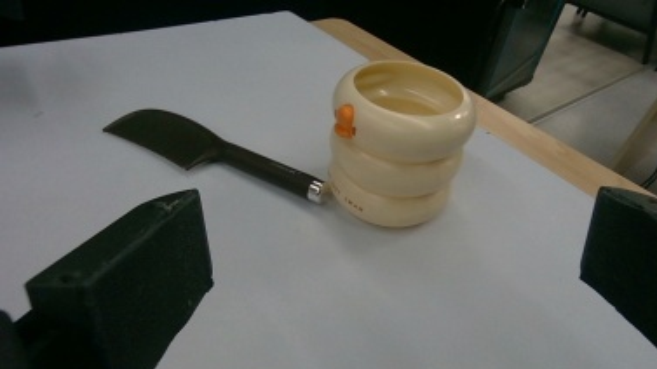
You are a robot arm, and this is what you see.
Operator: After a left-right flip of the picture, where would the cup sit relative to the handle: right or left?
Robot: left
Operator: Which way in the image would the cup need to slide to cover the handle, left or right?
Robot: left
